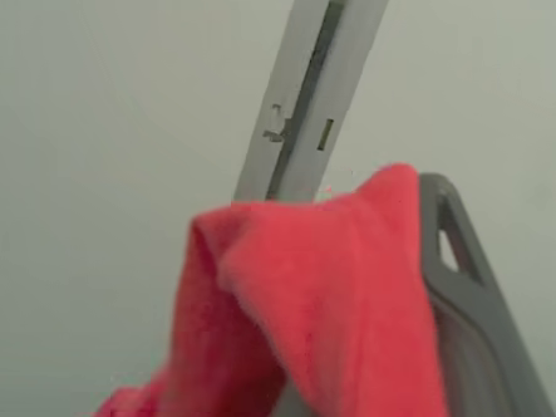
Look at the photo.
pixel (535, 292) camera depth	79.4 cm
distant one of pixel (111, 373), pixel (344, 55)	pixel (111, 373)
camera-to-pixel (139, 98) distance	58.3 cm
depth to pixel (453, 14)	59.0 cm
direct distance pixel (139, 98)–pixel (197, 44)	7.2 cm
